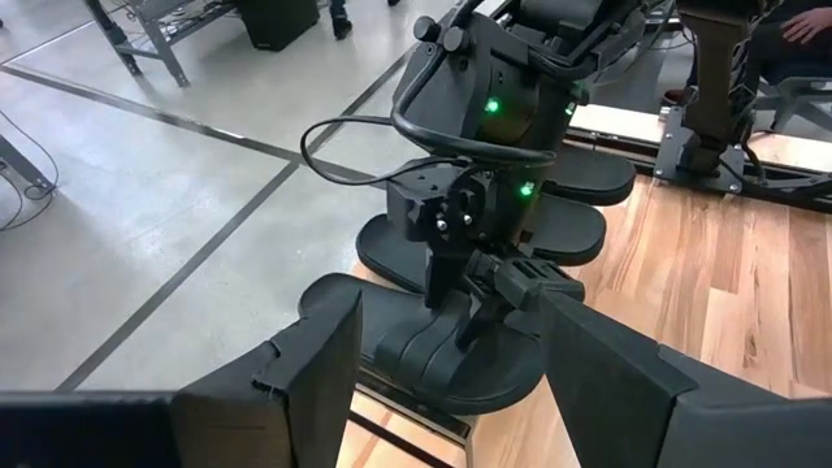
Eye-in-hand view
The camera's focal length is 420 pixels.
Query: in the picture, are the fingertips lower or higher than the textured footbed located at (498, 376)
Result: higher
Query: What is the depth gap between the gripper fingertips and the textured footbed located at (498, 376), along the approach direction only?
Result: 18.9 centimeters
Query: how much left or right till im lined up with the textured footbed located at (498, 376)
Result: right by 5.5 centimeters
